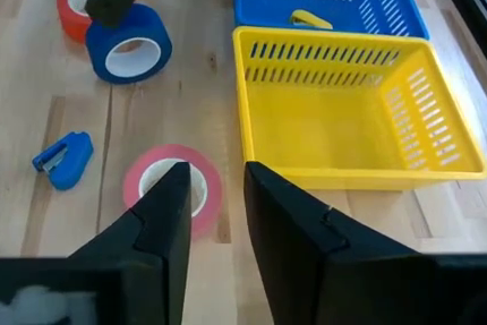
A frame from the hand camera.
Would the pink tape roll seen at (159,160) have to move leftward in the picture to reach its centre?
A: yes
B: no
B: no
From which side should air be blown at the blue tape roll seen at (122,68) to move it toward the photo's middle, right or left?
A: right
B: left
B: left
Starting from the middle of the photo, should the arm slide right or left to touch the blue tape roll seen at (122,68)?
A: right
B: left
B: left
